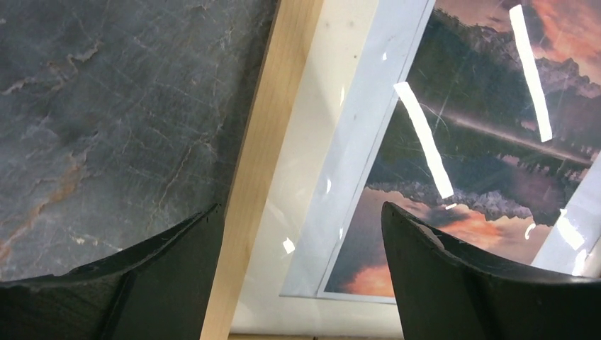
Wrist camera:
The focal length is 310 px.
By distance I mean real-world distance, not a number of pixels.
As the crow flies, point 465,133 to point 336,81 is 111 millimeters.
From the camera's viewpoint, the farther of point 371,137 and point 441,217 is point 441,217.
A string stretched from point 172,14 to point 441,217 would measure 233 millimeters.
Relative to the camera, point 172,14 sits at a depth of 146 millimeters.
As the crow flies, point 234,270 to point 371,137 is 126 millimeters.
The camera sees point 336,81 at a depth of 190 millimeters.
